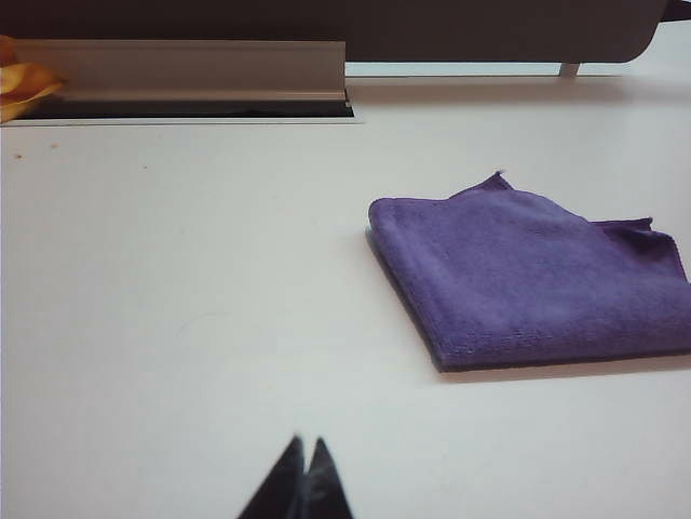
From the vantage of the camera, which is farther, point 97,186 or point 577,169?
point 577,169

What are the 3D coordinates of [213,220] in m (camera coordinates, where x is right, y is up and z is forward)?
(-0.107, 0.031, 0.371)

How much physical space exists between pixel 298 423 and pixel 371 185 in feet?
0.784

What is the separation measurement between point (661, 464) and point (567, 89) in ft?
1.785

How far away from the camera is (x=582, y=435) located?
23.4 centimetres

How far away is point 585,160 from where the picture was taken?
1.555 ft

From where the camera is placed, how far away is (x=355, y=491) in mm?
209

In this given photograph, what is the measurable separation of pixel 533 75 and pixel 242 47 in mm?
398

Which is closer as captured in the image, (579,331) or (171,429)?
(171,429)

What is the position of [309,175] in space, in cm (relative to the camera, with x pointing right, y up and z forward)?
(-4.0, 7.5, 43.2)

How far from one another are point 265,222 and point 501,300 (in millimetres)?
183

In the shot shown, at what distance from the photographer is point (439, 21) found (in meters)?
0.600

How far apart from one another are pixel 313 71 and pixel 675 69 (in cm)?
54.9

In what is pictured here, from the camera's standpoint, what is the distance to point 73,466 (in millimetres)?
213

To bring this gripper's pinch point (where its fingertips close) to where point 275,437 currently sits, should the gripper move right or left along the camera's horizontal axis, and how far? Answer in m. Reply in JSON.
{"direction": "left", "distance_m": 0.027}

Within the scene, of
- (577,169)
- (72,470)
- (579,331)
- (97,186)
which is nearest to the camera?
(72,470)

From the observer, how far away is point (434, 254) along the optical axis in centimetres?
32.0

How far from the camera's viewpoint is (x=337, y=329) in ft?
0.930

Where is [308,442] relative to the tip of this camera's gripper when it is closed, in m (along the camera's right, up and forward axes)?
(-0.012, -0.046, 0.131)

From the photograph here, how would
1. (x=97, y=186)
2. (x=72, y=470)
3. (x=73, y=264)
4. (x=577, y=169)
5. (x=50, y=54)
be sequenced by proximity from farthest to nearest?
(x=50, y=54)
(x=577, y=169)
(x=97, y=186)
(x=73, y=264)
(x=72, y=470)

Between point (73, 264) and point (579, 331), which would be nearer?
point (579, 331)

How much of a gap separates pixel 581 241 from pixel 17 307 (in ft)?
1.190

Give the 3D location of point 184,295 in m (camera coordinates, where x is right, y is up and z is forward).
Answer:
(-0.105, -0.021, 0.302)

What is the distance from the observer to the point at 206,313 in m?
0.291

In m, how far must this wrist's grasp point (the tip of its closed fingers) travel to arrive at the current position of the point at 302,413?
0.149

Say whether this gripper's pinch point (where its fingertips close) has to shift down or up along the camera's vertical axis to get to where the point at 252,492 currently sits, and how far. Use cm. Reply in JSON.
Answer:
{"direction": "down", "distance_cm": 5.9}

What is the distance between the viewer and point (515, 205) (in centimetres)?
36.1
